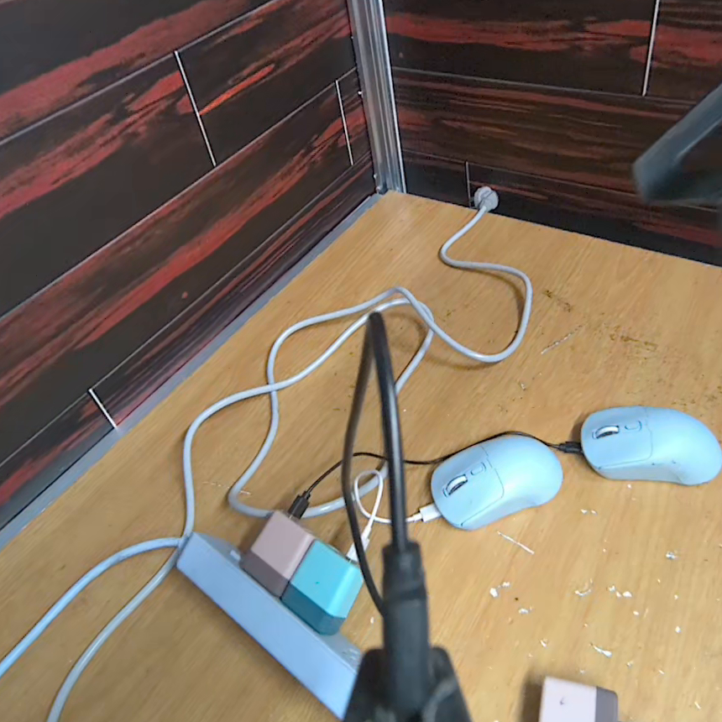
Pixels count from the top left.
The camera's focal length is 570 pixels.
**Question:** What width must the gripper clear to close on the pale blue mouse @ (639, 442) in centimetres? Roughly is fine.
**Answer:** 5

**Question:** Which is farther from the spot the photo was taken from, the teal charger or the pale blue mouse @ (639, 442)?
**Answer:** pale blue mouse

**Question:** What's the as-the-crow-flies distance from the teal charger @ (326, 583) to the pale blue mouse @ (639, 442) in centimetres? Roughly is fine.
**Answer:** 26

